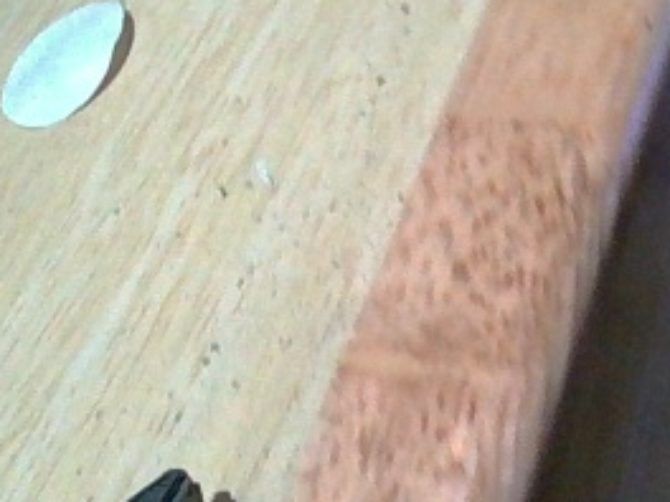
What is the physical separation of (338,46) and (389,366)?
66mm

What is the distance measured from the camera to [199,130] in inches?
5.58

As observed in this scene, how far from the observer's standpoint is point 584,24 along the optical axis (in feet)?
0.301

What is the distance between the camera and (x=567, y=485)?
0.263 feet

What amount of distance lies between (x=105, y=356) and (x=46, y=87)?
0.053 m

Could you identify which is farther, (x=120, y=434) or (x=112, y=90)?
(x=112, y=90)

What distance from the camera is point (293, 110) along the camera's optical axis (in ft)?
0.445

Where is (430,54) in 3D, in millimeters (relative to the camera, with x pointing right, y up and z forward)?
(12, 25, 129)

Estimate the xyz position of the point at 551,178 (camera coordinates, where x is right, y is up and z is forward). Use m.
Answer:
(0.018, 0.006, 0.085)

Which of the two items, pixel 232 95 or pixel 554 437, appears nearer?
pixel 554 437

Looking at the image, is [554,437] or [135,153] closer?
[554,437]

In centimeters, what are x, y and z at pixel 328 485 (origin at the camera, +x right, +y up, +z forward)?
(0.0, -1.9, 8.2)

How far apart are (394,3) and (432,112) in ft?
0.072

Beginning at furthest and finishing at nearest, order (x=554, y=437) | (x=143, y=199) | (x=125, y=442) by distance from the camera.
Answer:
(x=143, y=199) > (x=125, y=442) > (x=554, y=437)

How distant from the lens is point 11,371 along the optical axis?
0.433 ft

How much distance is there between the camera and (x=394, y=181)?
0.121 metres

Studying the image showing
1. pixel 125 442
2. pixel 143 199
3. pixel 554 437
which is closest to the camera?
pixel 554 437

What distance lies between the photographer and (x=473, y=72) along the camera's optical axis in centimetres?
9.6

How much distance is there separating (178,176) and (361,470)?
68 mm

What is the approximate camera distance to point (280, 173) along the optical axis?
0.130m

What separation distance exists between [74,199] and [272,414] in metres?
0.050

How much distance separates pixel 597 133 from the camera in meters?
0.085
